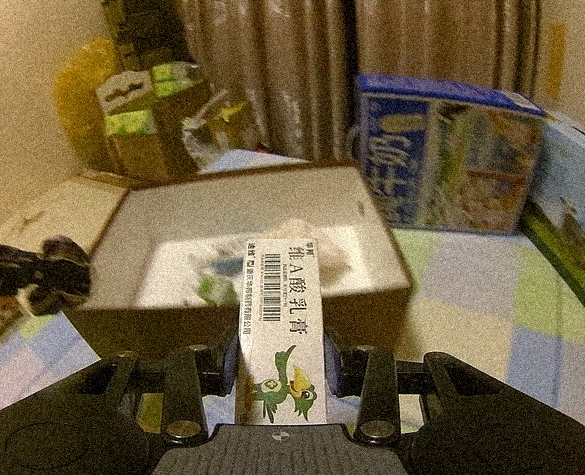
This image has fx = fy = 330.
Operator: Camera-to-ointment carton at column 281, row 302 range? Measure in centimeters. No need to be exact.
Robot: It's about 14 centimeters away.
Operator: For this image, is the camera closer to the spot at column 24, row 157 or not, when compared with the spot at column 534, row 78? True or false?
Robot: false
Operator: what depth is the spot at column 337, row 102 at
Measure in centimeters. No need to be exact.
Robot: Roughly 146 centimeters from the viewpoint.
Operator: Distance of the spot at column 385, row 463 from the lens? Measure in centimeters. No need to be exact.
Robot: Estimated at 5 centimeters.
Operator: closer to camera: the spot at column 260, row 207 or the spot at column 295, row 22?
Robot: Closer: the spot at column 260, row 207
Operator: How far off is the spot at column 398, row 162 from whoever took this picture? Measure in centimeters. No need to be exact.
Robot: Close to 44 centimeters.
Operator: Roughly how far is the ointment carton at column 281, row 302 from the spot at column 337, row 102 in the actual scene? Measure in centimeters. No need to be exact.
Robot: Close to 149 centimeters.
